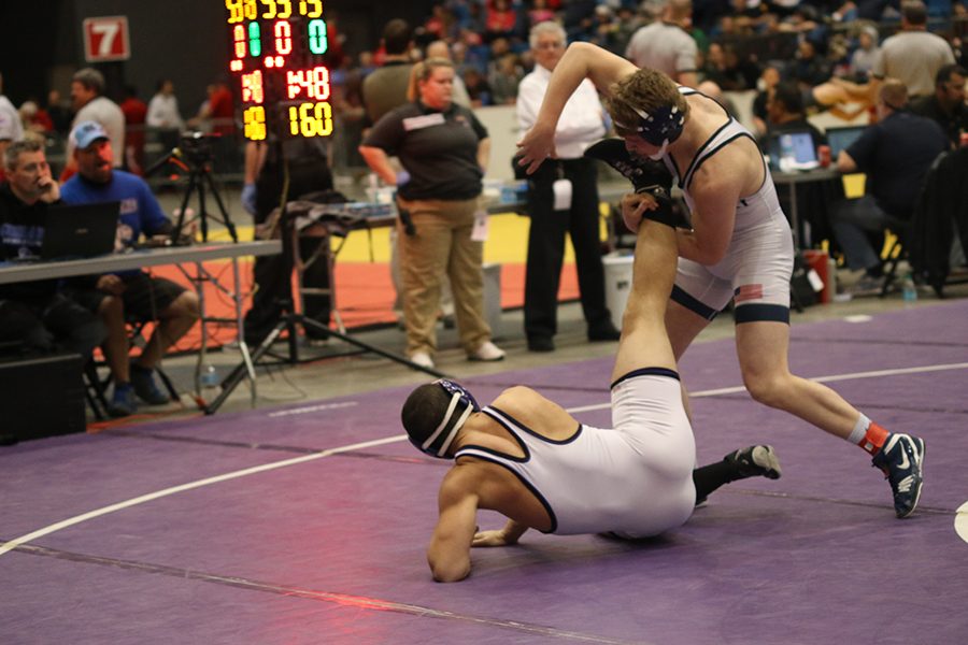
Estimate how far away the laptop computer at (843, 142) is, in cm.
1333.6
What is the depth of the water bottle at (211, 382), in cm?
892.2
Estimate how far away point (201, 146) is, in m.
8.734
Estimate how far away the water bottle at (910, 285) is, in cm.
1157.8
